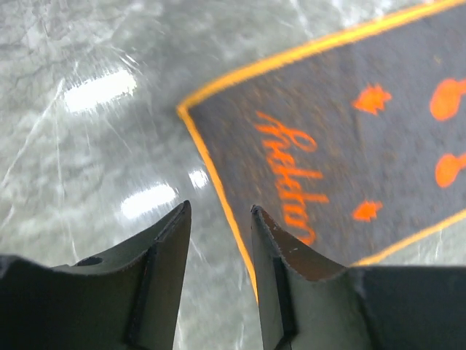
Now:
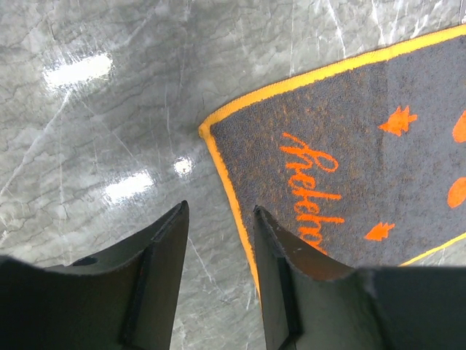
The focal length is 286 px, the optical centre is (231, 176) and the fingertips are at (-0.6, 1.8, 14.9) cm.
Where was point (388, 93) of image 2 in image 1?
[357, 73]
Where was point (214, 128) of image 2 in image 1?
[192, 110]
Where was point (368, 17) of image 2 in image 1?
[328, 3]
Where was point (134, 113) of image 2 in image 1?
[120, 99]
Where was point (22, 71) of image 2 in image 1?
[22, 65]
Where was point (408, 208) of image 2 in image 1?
[394, 187]
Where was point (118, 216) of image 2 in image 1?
[110, 194]
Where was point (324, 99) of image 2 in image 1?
[294, 80]
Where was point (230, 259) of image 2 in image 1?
[218, 237]
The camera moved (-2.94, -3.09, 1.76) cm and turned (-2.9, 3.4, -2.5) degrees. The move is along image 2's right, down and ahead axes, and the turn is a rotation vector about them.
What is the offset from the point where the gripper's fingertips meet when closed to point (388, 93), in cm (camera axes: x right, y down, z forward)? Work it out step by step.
Match in image 1: (357, 73)
Lens distortion: small
Corrected for the turn = (357, 73) rotated by (2.9, -3.4, 2.5) degrees = (344, 64)
Parallax in x = 344 - 388 = -44 px
Pixels from centre = 344 - 231 = 113 px
Depth = (focal length * move right - pixels from centre * move ahead) / parallax = (286 * (-2.94) - 113 * 1.76) / (-44) = (-840.84 - 198.88) / (-44) = -1039.72 / (-44) = 23.6 cm
Right of the camera ~ 13.1 cm
Down from the camera ~ -6.9 cm
From the fingertips = (right, down, depth) - fingertips = (13.1, -6.9, 23.6) - (-0.6, 1.8, 14.9) = (13.7, -8.7, 8.7) cm
Is that point where the fingertips would close? no
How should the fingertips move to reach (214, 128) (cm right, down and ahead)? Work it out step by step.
Match in image 1: (192, 110)
Lens distortion: small
Corrected for the turn = (192, 110) rotated by (2.9, -3.4, 2.5) degrees = (177, 92)
Parallax in x = 177 - 214 = -37 px
Pixels from centre = 177 - 231 = -54 px
Depth = (focal length * move right - pixels from centre * move ahead) / parallax = (286 * (-2.94) - (-54) * 1.76) / (-37) = (-840.84 - (-95.04)) / (-37) = -745.8 / (-37) = 20.2 cm
Right of the camera = (x - centre x) * depth / focal length = (214 - 231) * 20.2 / 286 = -1.2 cm
Down from the camera = (y - centre y) * depth / focal length = (128 - 176) * 20.2 / 286 = -3.4 cm
From the fingertips = (right, down, depth) - fingertips = (-1.2, -3.4, 20.2) - (-0.6, 1.8, 14.9) = (-0.6, -5.2, 5.3) cm
Is that point where the fingertips would close? no
